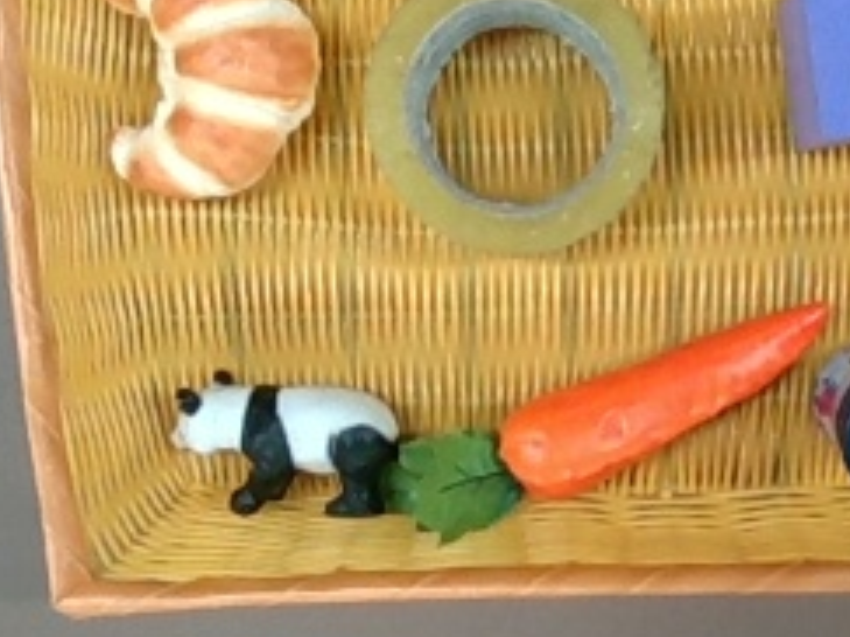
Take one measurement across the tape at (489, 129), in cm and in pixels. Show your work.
Physical size ≈ 10.8 cm
Edges: (412, 206), (618, 1)
Size in pixels = sqrt((618 - 412)^2 + (206 - 1)^2) = 291 px
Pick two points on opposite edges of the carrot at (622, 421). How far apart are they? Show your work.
Physical size ≈ 12.5 cm
Edges: (507, 464), (802, 355)
Size in pixels = sqrt((802 - 507)^2 + (464 - 355)^2) = 314 px
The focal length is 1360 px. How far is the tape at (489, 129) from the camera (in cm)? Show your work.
Distance = focal length * physical size / size in pixels = 1360 * 10.8 / 291 = 50.5 cm
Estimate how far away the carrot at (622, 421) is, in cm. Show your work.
Distance = focal length * physical size / size in pixels = 1360 * 12.5 / 314 = 54.1 cm
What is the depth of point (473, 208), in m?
0.51
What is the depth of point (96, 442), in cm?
53.0
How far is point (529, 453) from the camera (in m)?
0.53
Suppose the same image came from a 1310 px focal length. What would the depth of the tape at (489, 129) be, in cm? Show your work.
Distance = focal length * physical size / size in pixels = 1310 * 10.8 / 291 = 48.6 cm
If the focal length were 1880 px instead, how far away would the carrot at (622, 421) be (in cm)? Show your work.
Distance = focal length * physical size / size in pixels = 1880 * 12.5 / 314 = 74.8 cm
